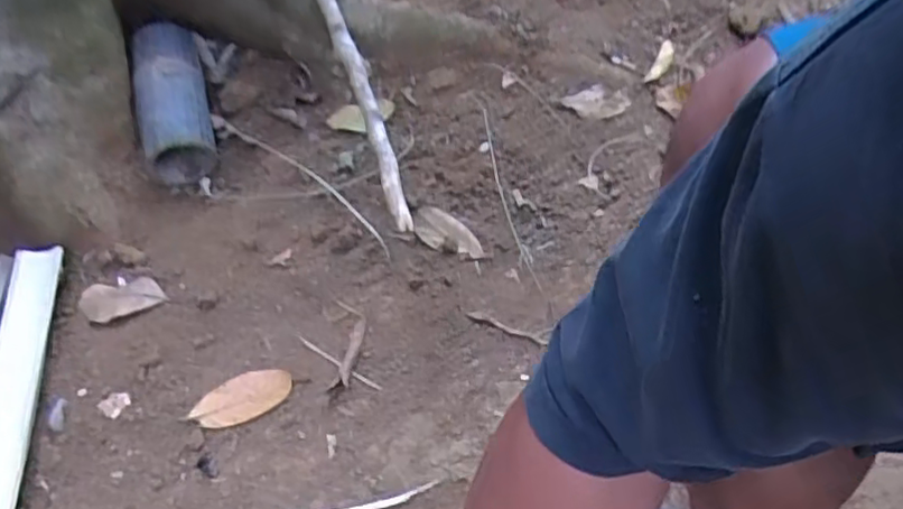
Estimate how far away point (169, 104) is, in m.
0.978
